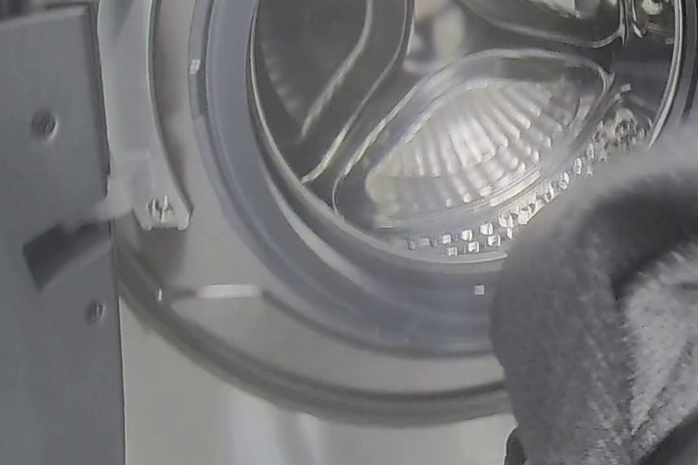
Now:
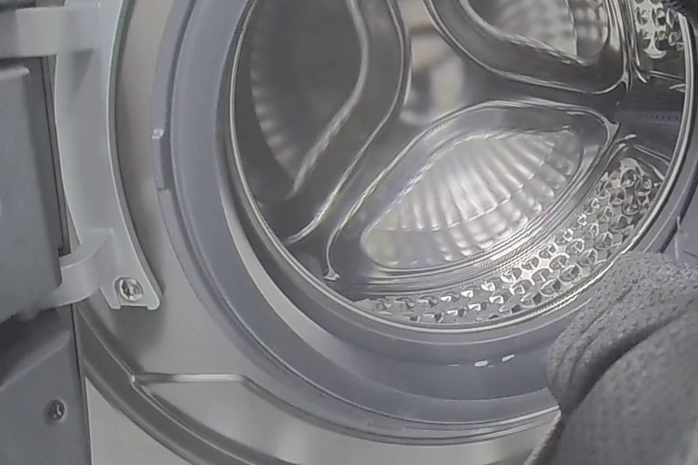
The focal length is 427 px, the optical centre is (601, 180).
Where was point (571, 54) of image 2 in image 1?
[569, 8]
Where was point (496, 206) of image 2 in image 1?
[494, 153]
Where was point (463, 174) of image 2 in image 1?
[463, 122]
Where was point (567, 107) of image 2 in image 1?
[565, 59]
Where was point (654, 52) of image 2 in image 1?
[650, 6]
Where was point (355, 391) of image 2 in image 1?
[364, 306]
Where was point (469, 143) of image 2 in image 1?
[469, 91]
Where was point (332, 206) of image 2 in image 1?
[337, 150]
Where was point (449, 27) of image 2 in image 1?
out of view
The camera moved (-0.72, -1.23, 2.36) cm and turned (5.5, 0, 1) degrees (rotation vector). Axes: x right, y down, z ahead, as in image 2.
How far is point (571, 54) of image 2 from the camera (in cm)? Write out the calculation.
Same point in image 1: (569, 8)
Lens distortion: too large to triangulate
Estimated depth: about 52.3 cm
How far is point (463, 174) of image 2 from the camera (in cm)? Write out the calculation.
Same point in image 1: (463, 122)
Lens distortion: small
Corrected for the turn = (463, 122) rotated by (-5.5, 0, -1) degrees = (463, 166)
Shift in y = 166 - 174 = -8 px, too small to triangulate
Estimated depth: about 48.2 cm
